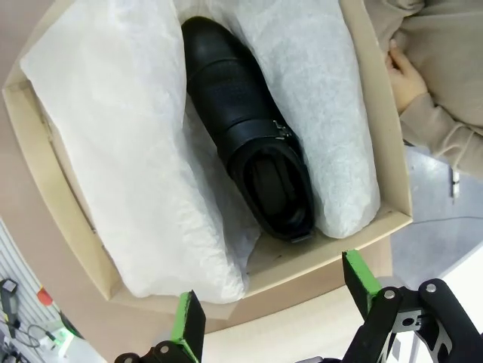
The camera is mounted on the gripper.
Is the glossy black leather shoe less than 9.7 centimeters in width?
yes
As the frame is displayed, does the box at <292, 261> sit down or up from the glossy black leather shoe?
down
